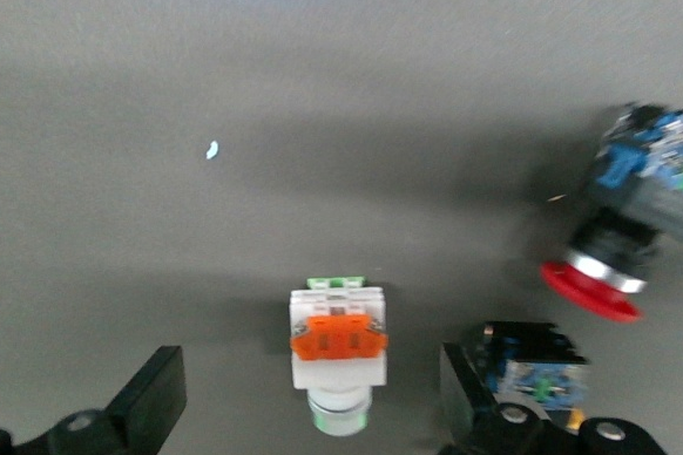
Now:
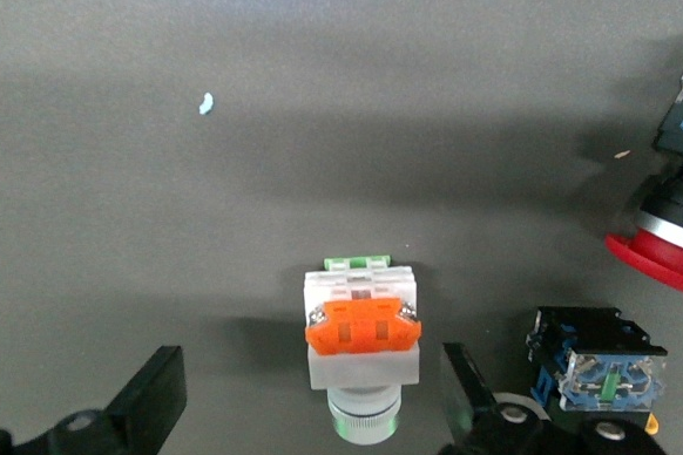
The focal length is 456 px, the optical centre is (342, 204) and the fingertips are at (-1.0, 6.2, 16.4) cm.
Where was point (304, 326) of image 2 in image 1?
[289, 335]
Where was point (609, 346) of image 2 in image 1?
[544, 356]
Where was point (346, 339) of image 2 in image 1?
[325, 347]
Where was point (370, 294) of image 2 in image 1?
[345, 311]
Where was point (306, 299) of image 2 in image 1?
[292, 314]
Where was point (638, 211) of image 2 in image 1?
[565, 246]
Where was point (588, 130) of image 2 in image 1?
[531, 172]
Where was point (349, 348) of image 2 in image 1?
[326, 355]
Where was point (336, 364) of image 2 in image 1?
[315, 368]
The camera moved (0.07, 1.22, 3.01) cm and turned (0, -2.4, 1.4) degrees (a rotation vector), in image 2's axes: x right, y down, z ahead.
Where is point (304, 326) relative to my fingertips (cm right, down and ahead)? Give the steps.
Same point in image 1: (289, 335)
Lens distortion: small, but the point shifts too little to triangulate reliably
Depth by eye ≈ 17.9 cm
Right of the camera = (x − centre x) × depth ÷ focal length = (304 − 342) × 17.9 ÷ 456 = -1.5 cm
Down from the camera = (y − centre y) × depth ÷ focal length = (326 − 204) × 17.9 ÷ 456 = 4.8 cm
Offset = (right, down, depth) − fingertips = (-1.5, 4.8, 17.9) − (-1.0, 6.2, 16.4) = (-0.5, -1.4, 1.5) cm
Would closing now pinch that exact spot? no
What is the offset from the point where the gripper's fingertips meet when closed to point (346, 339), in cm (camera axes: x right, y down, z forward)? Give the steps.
Same point in image 1: (325, 347)
Lens distortion: small
Without the rotation = (325, 347) rotated by (0, 2.4, -1.4) degrees = (348, 347)
Disparity in y = 347 − 339 = 8 px, too small to triangulate
Depth by eye ≈ 14.6 cm
Right of the camera = (x − centre x) × depth ÷ focal length = (346 − 342) × 14.6 ÷ 456 = 0.1 cm
Down from the camera = (y − centre y) × depth ÷ focal length = (339 − 204) × 14.6 ÷ 456 = 4.3 cm
Offset = (right, down, depth) − fingertips = (0.1, 4.3, 14.6) − (-1.0, 6.2, 16.4) = (1.1, -1.9, -1.8) cm
Would closing now pinch that exact spot? no
